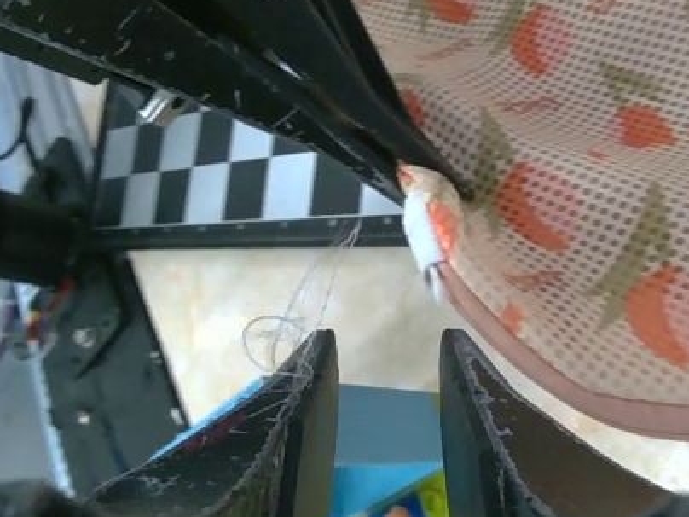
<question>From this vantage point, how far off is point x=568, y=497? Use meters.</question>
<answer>~0.068 m</answer>
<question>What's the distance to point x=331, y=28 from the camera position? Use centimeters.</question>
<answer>~19.8 cm</answer>
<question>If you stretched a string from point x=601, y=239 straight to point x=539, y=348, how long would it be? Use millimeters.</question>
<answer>~43 mm</answer>
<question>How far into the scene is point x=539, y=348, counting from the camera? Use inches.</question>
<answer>~6.2 in</answer>
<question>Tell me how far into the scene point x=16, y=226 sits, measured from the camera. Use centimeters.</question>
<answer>~51.4 cm</answer>
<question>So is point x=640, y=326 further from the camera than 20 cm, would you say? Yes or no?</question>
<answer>no</answer>
